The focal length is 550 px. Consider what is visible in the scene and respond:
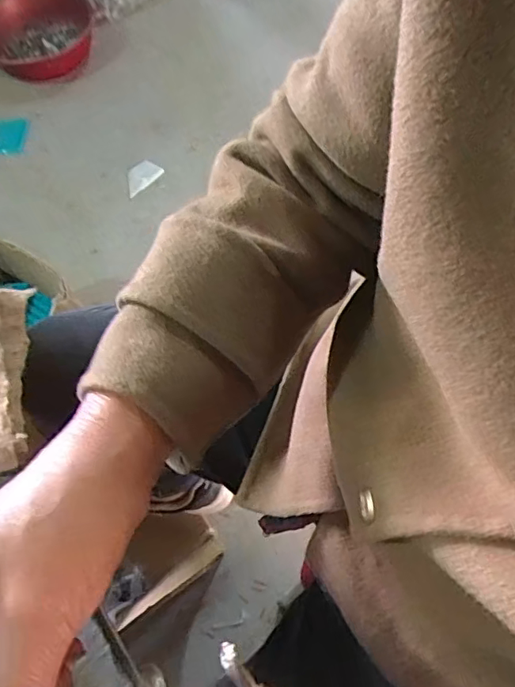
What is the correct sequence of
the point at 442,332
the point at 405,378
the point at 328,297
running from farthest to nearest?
the point at 328,297
the point at 405,378
the point at 442,332

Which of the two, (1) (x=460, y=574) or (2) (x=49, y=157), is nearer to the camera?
(1) (x=460, y=574)

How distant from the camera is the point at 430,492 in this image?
0.732ft

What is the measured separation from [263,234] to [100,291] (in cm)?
93.3

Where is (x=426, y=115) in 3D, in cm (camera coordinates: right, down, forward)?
(5.4, -7.3, 17.6)

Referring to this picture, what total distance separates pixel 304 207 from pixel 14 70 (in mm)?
1613

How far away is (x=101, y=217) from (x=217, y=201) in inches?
45.12

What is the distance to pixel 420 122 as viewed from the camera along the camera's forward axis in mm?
178

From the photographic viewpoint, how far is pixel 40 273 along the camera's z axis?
92.2 centimetres

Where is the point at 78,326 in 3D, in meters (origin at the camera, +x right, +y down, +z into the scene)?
(-0.144, -0.013, 0.439)

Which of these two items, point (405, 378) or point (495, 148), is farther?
point (405, 378)

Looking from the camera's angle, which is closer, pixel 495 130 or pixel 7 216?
pixel 495 130

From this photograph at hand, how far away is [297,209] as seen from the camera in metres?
0.282

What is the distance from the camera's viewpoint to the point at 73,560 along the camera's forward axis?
19.1 cm

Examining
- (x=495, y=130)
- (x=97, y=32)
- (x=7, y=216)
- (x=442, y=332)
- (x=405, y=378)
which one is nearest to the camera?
(x=495, y=130)

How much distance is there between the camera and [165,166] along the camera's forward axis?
4.669 ft

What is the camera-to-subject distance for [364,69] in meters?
0.233

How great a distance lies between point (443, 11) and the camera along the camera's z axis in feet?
0.540

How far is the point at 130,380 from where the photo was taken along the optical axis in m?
0.223

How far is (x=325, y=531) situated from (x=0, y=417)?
0.698 feet

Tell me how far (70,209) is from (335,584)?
1265 millimetres

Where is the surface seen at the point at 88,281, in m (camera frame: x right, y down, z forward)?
(-0.393, -0.145, 1.262)

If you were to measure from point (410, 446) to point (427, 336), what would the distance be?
5.9 centimetres
